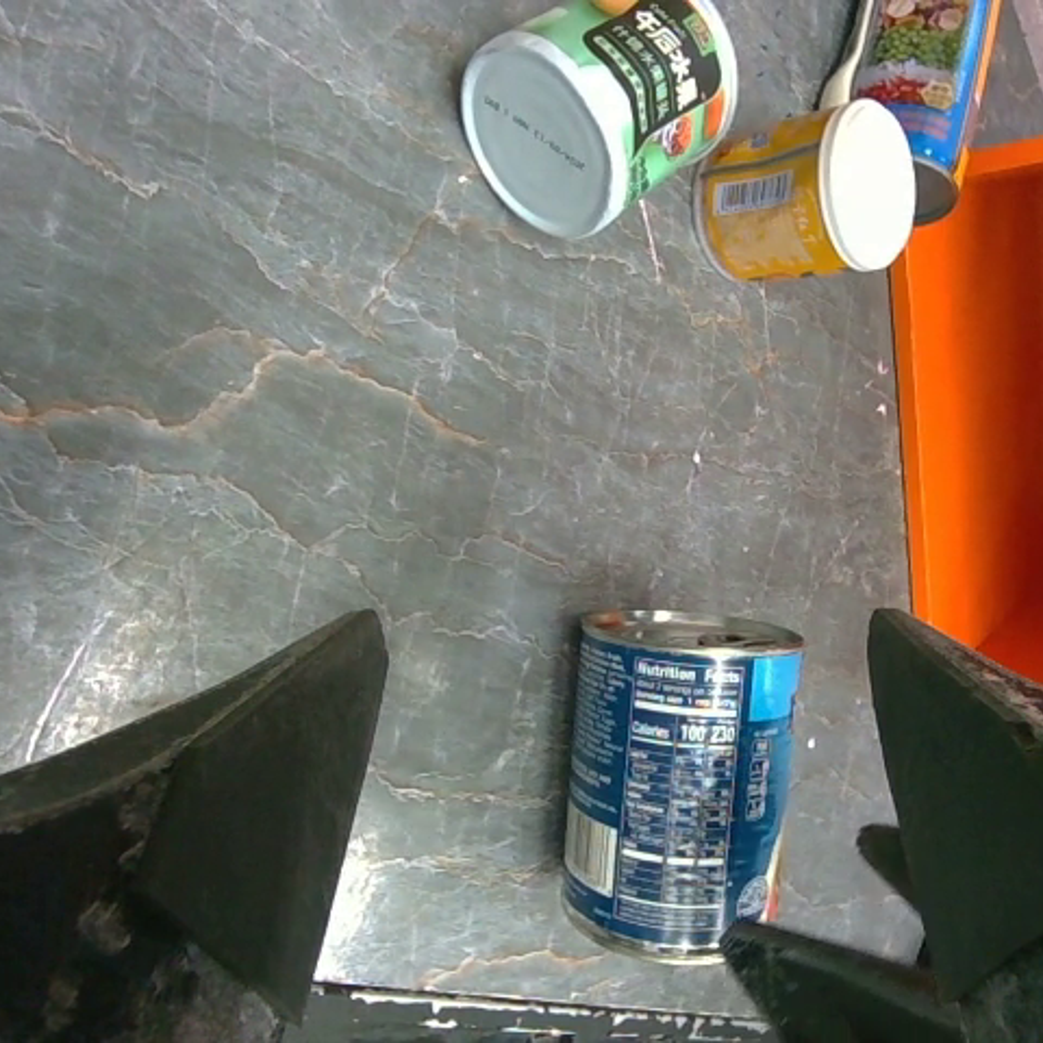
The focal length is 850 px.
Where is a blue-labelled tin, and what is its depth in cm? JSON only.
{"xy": [687, 696], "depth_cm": 28.6}
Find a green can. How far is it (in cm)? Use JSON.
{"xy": [605, 96], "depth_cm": 24.6}
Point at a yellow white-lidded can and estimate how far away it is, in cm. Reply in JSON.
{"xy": [811, 196], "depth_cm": 33.2}
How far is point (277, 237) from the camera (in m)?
0.243
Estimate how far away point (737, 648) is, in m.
0.289
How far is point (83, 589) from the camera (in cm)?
21.4
